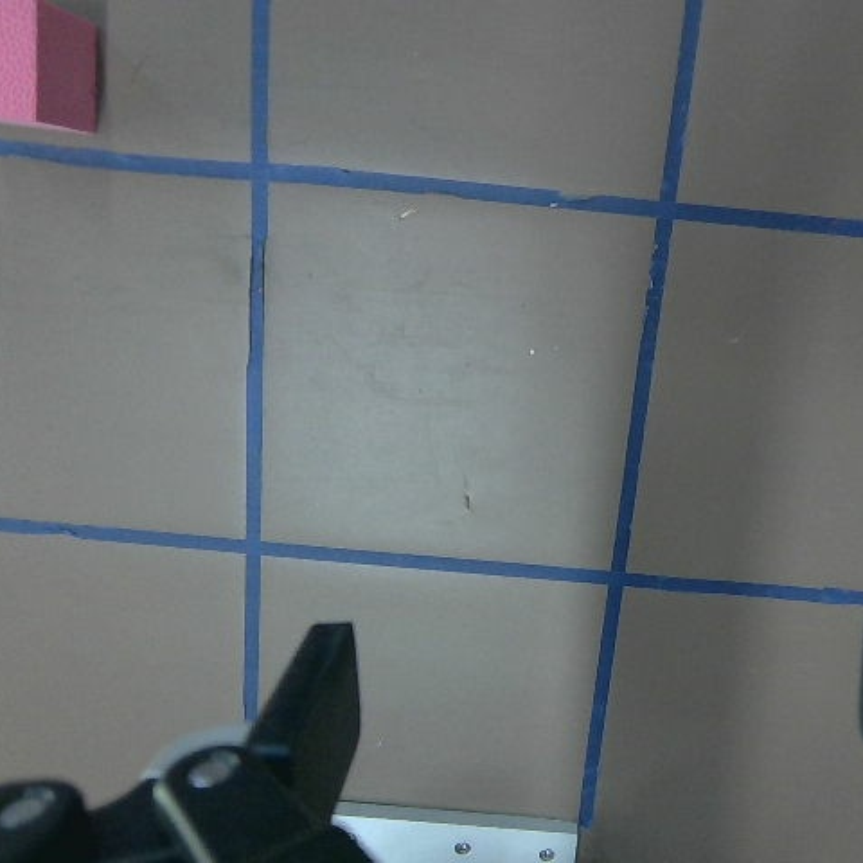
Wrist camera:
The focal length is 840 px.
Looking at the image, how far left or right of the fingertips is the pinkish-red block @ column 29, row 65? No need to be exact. 0.28 m left
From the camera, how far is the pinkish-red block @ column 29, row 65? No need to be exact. 0.42 m
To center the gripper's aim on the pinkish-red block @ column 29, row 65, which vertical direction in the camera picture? up
